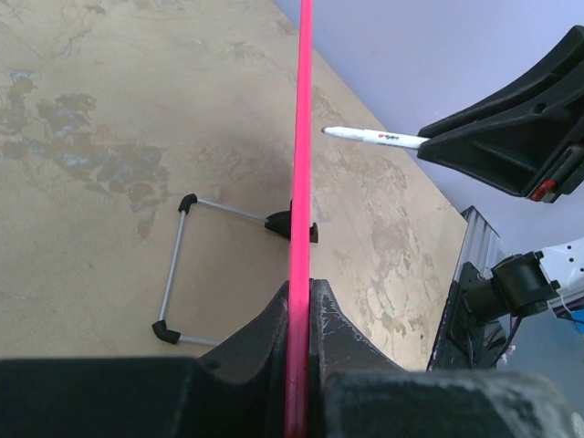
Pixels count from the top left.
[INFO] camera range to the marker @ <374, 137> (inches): 10.8
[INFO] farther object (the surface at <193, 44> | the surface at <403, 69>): surface at <403, 69>
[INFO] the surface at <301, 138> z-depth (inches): 5.9
